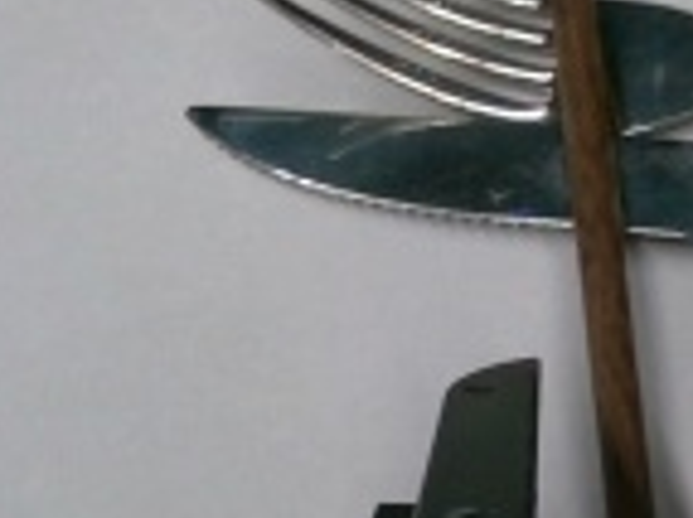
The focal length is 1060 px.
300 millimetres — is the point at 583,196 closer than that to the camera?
yes
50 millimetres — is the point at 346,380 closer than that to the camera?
no
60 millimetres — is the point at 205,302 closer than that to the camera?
no
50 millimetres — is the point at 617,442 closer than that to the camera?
no
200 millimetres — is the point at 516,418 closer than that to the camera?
yes
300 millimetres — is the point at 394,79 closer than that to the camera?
yes
